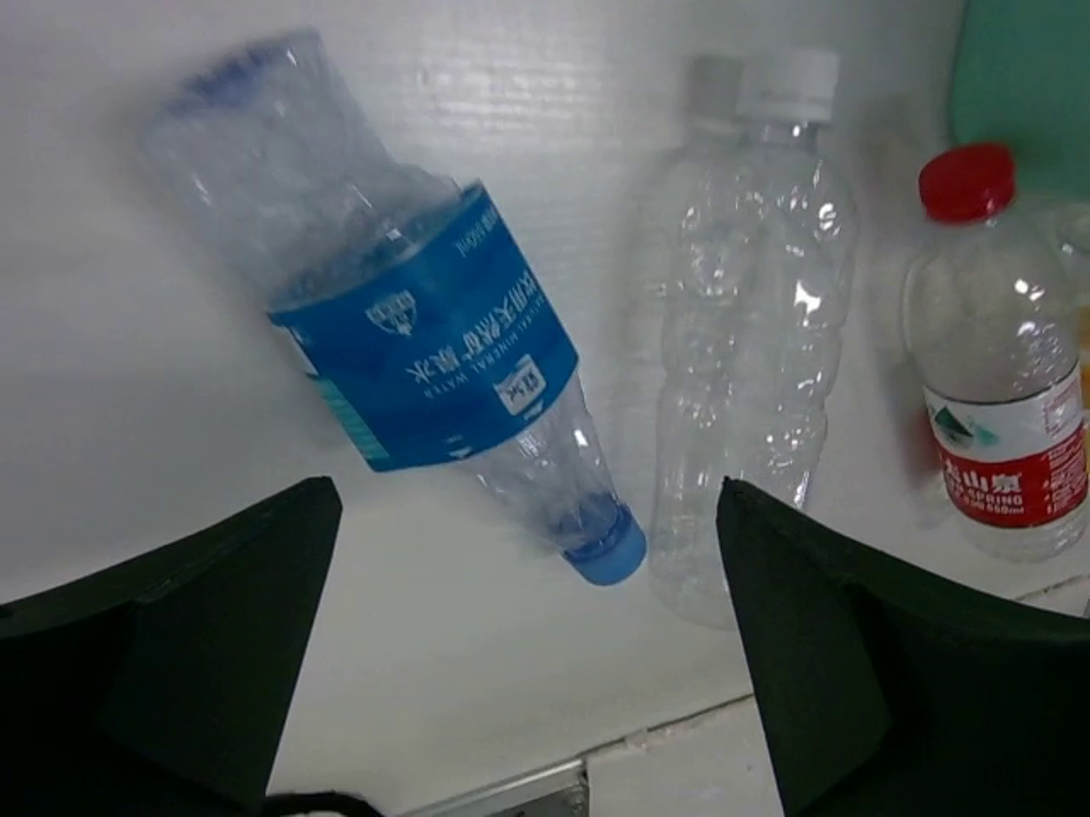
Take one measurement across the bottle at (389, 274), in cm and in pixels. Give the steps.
Actual size ~ 22.2 cm
Edges: (230, 58), (615, 582)
Apparent size = sqrt((615 - 230)**2 + (582 - 58)**2) = 650 px
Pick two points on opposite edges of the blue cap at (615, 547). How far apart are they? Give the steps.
Actual size ~ 3.0 cm
Edges: (583, 575), (640, 528)
Apparent size = sqrt((640 - 583)**2 + (575 - 528)**2) = 74 px
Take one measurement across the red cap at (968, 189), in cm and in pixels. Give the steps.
Actual size ~ 3.0 cm
Edges: (960, 146), (975, 220)
Apparent size = sqrt((975 - 960)**2 + (220 - 146)**2) = 76 px
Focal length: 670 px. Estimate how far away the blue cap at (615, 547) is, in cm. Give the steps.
Depth = focal length * actual size / apparent size = 670 * 3.0 / 74 = 27.2 cm
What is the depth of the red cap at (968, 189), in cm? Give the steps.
Depth = focal length * actual size / apparent size = 670 * 3.0 / 76 = 26.4 cm
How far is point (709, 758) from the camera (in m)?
0.393
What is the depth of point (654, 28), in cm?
22.9
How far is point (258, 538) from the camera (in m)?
0.111
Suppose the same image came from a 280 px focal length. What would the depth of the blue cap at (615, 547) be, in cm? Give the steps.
Depth = focal length * actual size / apparent size = 280 * 3.0 / 74 = 11.4 cm
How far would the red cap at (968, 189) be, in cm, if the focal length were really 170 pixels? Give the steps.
Depth = focal length * actual size / apparent size = 170 * 3.0 / 76 = 6.7 cm
